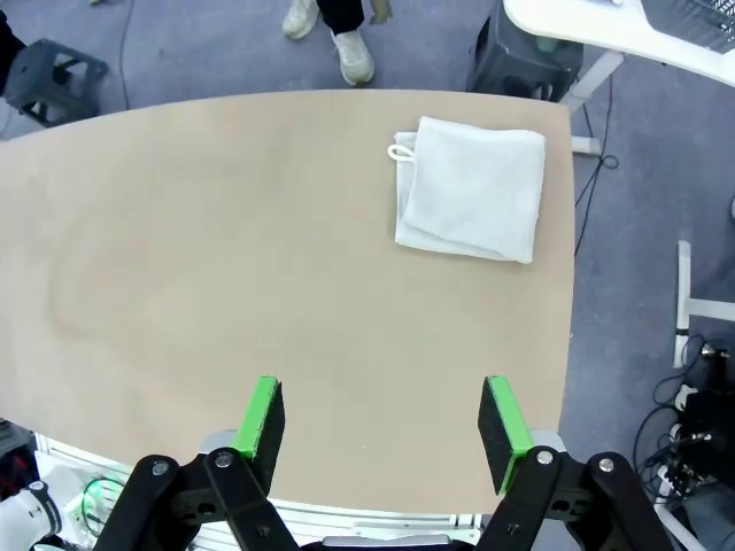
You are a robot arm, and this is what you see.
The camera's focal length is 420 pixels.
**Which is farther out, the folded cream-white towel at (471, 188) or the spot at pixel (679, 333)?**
the spot at pixel (679, 333)

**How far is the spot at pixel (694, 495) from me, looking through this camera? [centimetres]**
129.4 cm

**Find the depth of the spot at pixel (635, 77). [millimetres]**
1328 mm

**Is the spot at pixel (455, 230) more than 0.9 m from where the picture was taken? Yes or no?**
no

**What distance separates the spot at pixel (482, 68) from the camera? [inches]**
43.6 in

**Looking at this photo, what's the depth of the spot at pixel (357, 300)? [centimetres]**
54.5 cm

